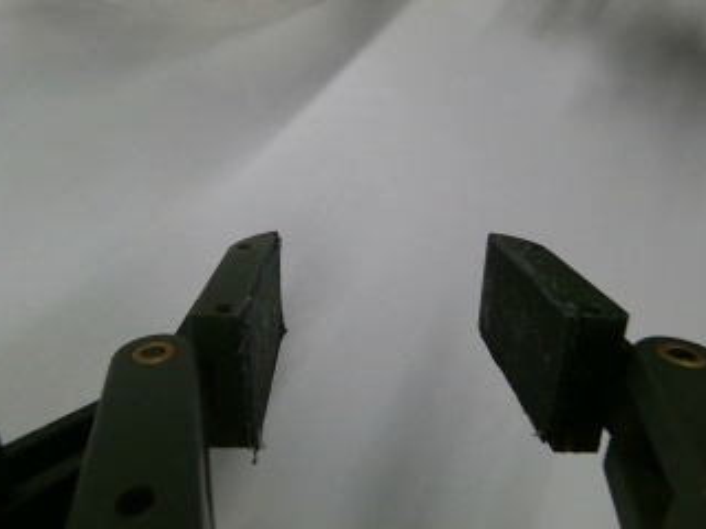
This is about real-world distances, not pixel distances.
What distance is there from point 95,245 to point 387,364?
0.09 metres

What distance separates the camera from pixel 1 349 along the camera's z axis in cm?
10.6

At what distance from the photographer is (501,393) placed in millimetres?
153

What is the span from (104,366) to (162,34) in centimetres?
11.0

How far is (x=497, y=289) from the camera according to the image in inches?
3.78

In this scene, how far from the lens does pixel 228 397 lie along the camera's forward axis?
7.4 cm

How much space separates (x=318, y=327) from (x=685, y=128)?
244 mm

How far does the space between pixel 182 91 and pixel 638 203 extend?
0.20 meters

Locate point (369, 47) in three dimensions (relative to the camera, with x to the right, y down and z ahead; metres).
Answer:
(0.006, -0.087, 0.191)

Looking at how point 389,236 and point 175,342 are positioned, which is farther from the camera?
point 389,236

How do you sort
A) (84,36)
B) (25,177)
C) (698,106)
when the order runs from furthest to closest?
1. (698,106)
2. (84,36)
3. (25,177)

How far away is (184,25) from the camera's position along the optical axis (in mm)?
160

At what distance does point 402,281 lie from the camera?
155 mm

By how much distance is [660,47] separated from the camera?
0.943ft

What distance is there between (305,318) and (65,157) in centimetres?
8.1

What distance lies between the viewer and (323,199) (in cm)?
15.6

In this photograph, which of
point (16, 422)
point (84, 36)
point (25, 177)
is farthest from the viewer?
point (84, 36)

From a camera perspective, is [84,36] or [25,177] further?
[84,36]

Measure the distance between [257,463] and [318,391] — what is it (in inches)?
0.97

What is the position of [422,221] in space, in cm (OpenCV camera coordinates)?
(2.4, -1.5, 16.8)

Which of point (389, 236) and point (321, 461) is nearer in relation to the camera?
point (321, 461)

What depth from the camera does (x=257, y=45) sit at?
0.555ft

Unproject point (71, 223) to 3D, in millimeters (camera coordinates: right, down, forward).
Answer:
(-74, -11, 123)
